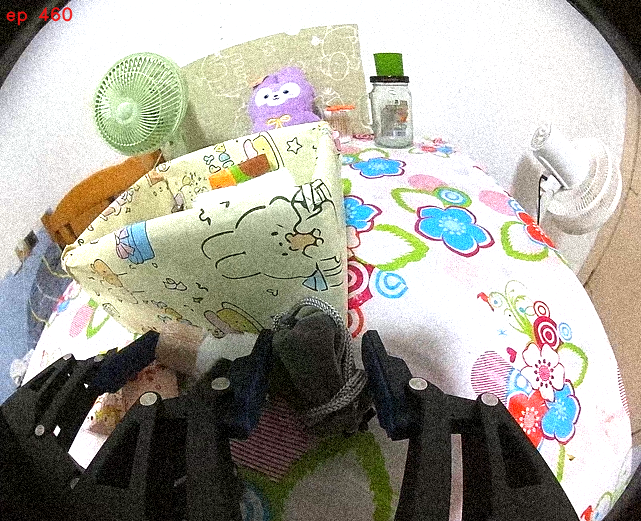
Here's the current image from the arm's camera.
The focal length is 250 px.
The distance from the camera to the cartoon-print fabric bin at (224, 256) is 10.0 cm.
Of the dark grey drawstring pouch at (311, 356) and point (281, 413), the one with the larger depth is point (281, 413).
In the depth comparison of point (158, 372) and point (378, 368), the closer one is point (378, 368).
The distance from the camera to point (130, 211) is 17.8 cm.
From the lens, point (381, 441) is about 10.3 cm away.
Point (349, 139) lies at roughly 46.4 cm from the camera.
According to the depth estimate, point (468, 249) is 18.9 cm from the camera.
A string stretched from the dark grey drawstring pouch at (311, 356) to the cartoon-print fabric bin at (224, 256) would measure 5.5 cm.
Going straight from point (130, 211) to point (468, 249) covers 31.3 cm.
